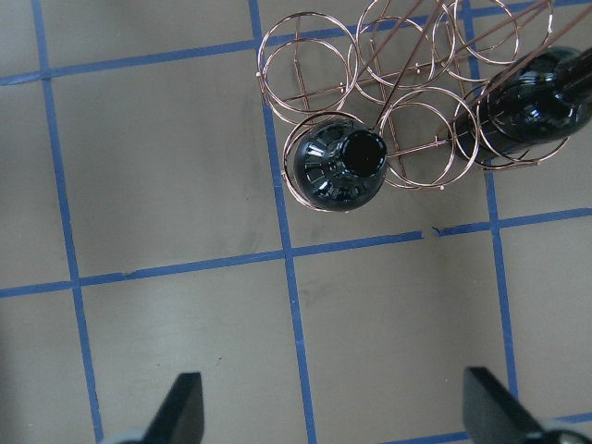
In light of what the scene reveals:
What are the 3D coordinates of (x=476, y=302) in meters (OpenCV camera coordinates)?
(0.202, 0.095, 0.493)

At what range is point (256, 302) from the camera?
49.1 centimetres

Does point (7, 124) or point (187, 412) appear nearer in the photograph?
point (187, 412)

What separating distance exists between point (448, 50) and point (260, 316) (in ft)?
1.213

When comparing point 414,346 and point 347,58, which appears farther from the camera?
point 414,346

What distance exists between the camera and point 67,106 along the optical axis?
482 mm

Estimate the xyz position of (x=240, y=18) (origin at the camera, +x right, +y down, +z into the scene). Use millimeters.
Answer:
(-69, -226, 480)

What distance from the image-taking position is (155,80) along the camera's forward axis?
0.481m

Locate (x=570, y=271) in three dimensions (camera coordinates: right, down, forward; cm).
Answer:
(31.0, 6.0, 49.2)

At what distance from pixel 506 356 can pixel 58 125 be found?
578mm

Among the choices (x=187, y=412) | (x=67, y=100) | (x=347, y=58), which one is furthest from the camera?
(x=67, y=100)

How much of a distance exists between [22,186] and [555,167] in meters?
0.608

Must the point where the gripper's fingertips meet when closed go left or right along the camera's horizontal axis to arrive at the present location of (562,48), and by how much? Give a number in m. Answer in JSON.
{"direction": "right", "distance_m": 0.186}

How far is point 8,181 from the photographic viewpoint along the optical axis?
0.485 meters

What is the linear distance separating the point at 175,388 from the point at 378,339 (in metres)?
0.393

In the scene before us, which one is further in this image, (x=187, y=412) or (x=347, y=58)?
(x=347, y=58)

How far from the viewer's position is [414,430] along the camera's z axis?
49.8 centimetres

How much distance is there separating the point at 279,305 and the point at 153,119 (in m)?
0.256

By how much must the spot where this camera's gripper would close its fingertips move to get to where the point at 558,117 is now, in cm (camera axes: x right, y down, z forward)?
(18.0, -13.6, 15.7)

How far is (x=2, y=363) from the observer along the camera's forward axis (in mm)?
492

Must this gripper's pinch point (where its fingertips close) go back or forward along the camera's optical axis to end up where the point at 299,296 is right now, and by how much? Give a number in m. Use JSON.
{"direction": "forward", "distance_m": 0.332}

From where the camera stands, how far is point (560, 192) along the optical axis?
48.8cm

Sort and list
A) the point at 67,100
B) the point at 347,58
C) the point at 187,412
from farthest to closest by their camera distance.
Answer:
the point at 67,100 > the point at 347,58 > the point at 187,412

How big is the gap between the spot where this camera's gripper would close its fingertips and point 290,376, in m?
0.358

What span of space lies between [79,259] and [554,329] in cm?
55.4

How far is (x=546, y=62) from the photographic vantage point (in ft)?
1.033

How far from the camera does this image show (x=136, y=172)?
1.592 feet
